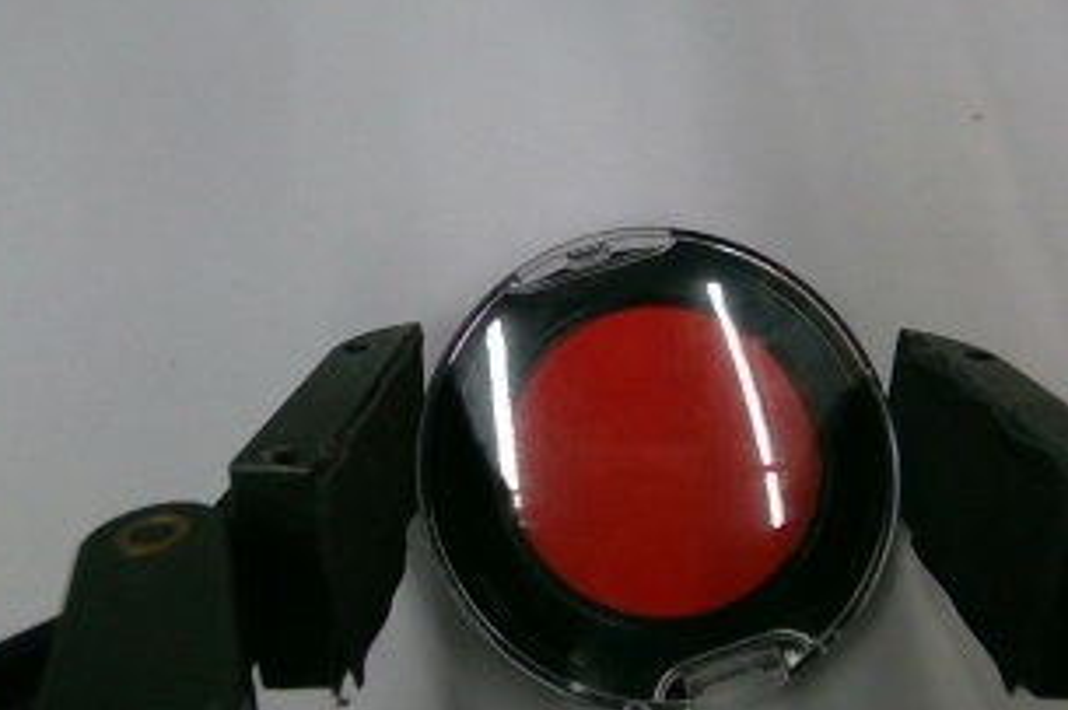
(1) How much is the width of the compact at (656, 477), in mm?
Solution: ~53 mm
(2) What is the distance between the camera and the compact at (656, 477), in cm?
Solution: ~9.9 cm
